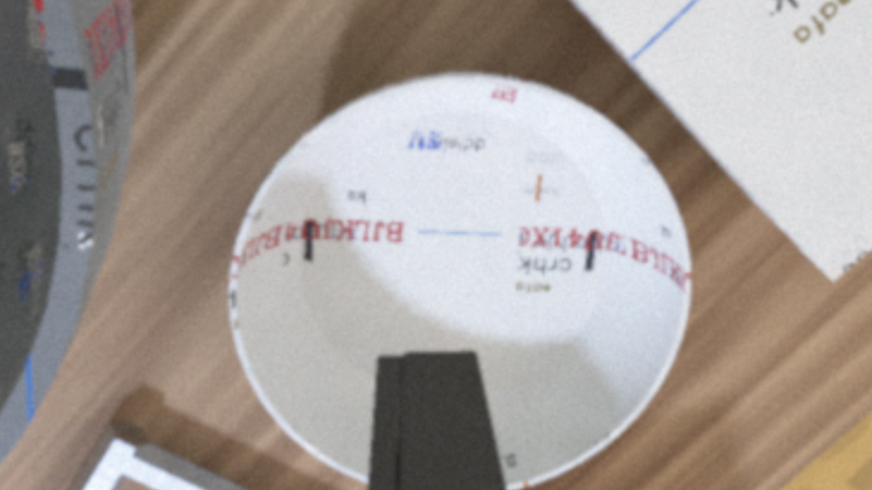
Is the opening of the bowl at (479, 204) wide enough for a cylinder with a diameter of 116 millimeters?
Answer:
no
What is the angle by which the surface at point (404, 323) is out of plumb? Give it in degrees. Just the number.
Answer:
90
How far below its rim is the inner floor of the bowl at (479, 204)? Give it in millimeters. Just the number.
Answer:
20
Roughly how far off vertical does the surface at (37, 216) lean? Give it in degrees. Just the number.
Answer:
18
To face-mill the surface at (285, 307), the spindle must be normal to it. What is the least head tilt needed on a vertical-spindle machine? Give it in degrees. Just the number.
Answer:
49
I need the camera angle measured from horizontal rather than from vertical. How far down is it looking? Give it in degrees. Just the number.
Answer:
68
